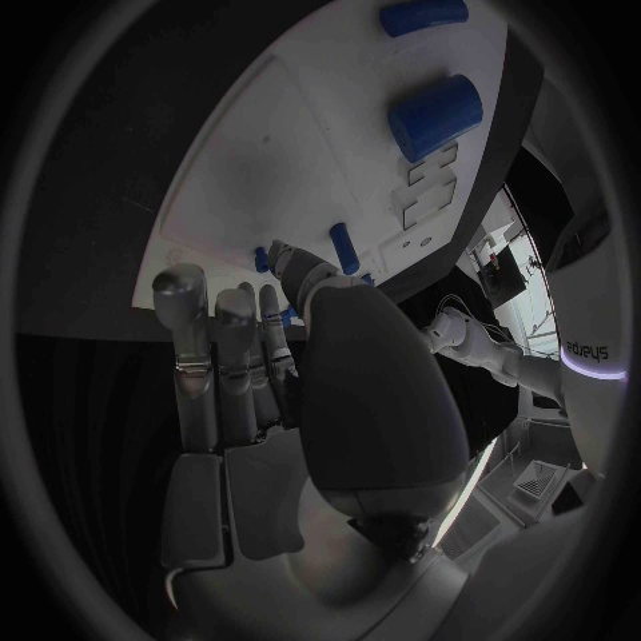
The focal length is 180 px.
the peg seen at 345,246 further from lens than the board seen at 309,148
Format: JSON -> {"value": true}
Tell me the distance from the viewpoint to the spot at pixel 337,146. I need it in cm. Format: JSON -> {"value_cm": 9.8}
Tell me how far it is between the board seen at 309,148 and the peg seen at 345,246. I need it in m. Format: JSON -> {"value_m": 0.076}
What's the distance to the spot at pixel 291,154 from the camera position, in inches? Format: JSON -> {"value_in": 3.3}
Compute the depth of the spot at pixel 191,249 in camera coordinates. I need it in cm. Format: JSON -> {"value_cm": 11.2}
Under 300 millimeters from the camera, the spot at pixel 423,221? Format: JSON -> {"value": true}
